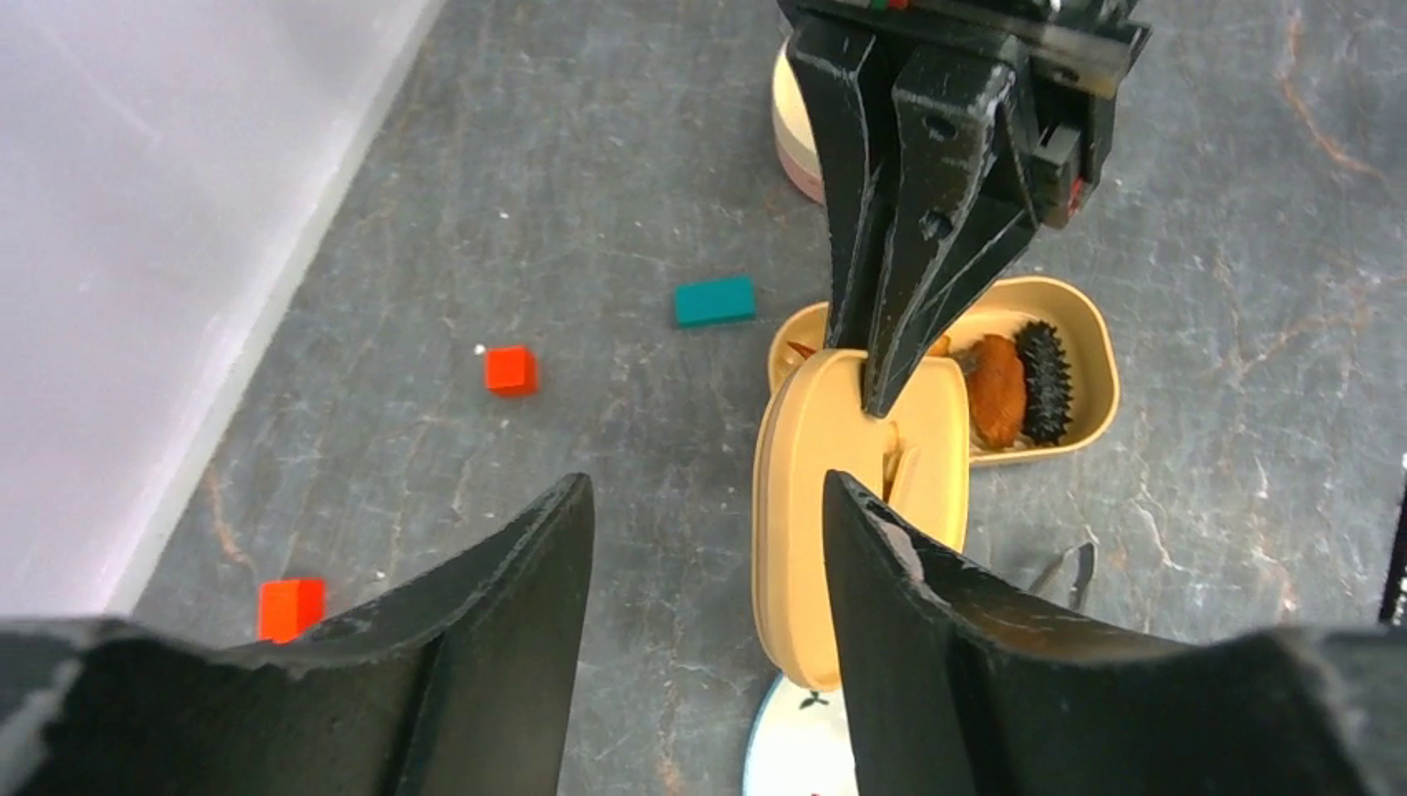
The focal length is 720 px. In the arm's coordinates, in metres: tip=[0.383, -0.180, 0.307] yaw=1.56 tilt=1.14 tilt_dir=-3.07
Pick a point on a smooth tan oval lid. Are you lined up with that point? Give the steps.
Smooth tan oval lid: pixel (901, 451)
Where the gripper would land if lowered straight down: (789, 551)
Error right in the picture ≈ 0.052 m
Error up in the picture ≈ 0.028 m
Picture right, in the arm's axes = (cos(yaw), sin(yaw)) = (cos(1.56), sin(1.56)) = (0.011, 1.000)
Picture up, in the arm's axes = (-sin(yaw), cos(yaw)) = (-1.000, 0.011)
Move = error right · picture right + error up · picture up = 0.052 · (0.011, 1.000) + 0.028 · (-1.000, 0.011) = (-0.027, 0.052) m
Goal = tip + move = (0.383, -0.180) + (-0.027, 0.052) = (0.356, -0.128) m
Distance to move = √((-0.027)² + 0.052²) = 0.059 m
Lined up (within 0.02 m)? 0.059 ≥ 0.02, so no
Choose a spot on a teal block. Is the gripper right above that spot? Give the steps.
Teal block: pixel (710, 302)
Where the gripper would land if lowered straight down: (789, 551)
Error right in the picture ≈ -0.045 m
Error up in the picture ≈ 0.156 m
Picture right, in the arm's axes = (cos(yaw), sin(yaw)) = (cos(1.56), sin(1.56)) = (0.011, 1.000)
Picture up, in the arm's axes = (-sin(yaw), cos(yaw)) = (-1.000, 0.011)
Move = error right · picture right + error up · picture up = -0.045 · (0.011, 1.000) + 0.156 · (-1.000, 0.011) = (-0.156, -0.043) m
Goal = tip + move = (0.383, -0.180) + (-0.156, -0.043) = (0.227, -0.223) m
Distance to move = √((-0.156)² + (-0.043)²) = 0.162 m
Lined up (within 0.02 m)? 0.162 ≥ 0.02, so no
